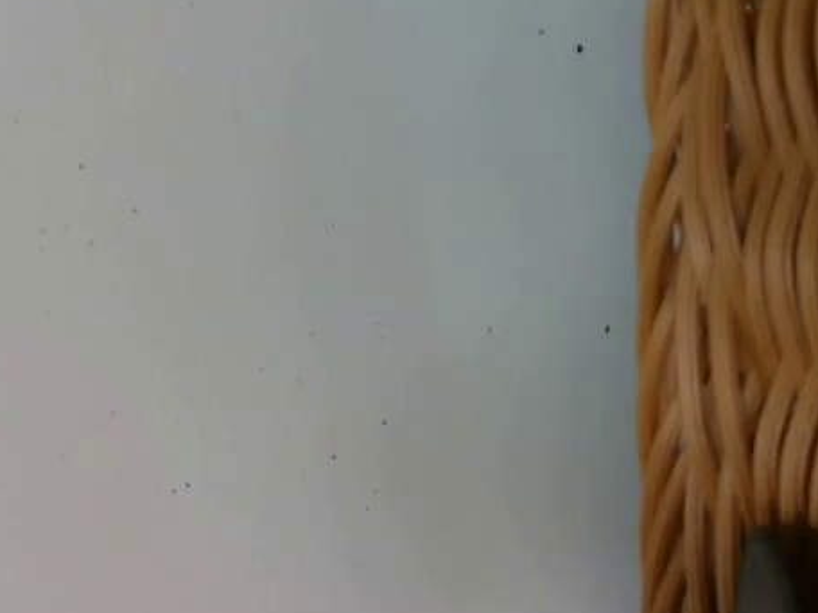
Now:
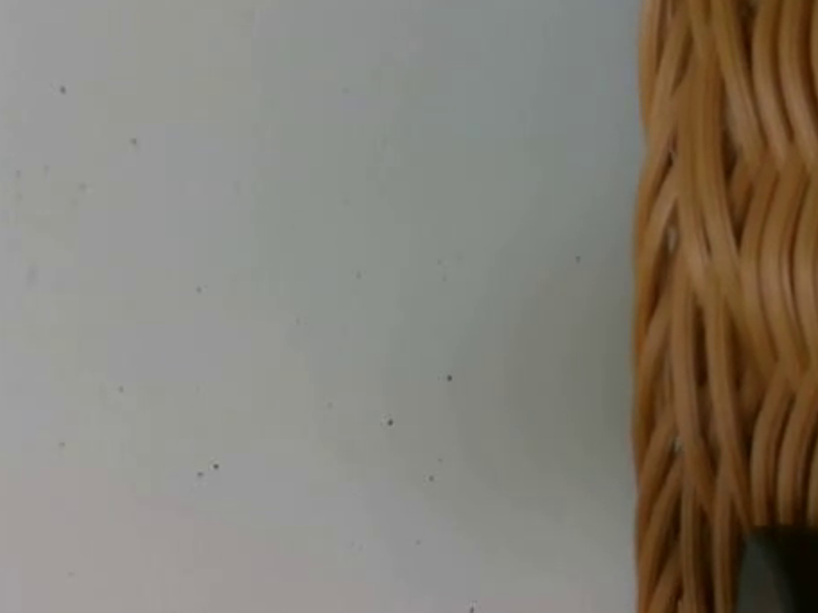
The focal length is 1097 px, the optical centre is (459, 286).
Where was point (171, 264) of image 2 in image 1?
[175, 316]
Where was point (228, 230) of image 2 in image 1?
[223, 291]
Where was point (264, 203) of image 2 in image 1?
[253, 270]
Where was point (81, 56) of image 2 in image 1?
[113, 142]
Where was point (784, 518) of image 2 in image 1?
on the gripper
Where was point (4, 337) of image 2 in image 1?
[35, 369]
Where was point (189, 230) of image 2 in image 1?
[191, 289]
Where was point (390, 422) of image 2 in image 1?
[349, 463]
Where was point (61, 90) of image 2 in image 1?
[96, 168]
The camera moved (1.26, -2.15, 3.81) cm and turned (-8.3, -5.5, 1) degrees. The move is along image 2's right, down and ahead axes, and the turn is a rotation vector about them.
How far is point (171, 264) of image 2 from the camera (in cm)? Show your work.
Same point in image 1: (175, 316)
Lens distortion: small
Without the rotation = (175, 316) rotated by (8.3, 5.5, -1) degrees = (283, 161)
Shift in x = 283 - 171 = 112 px
Pixels from centre = 283 - 459 = -176 px
Depth = (focal length · move right - pixels from centre · move ahead) / shift = (1097 · 1.26 - (-176) · 3.81) / 112 = (1382.22 - (-670.56)) / 112 = 2052.78 / 112 = 18.3 cm
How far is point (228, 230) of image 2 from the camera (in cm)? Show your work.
Same point in image 1: (223, 291)
Lens distortion: small
Without the rotation = (223, 291) rotated by (8.3, 5.5, -1) degrees = (328, 135)
Shift in x = 328 - 228 = 100 px
Pixels from centre = 328 - 459 = -131 px
Depth = (focal length · move right - pixels from centre · move ahead) / shift = (1097 · 1.26 - (-131) · 3.81) / 100 = (1382.22 - (-499.11)) / 100 = 1881.33 / 100 = 18.8 cm
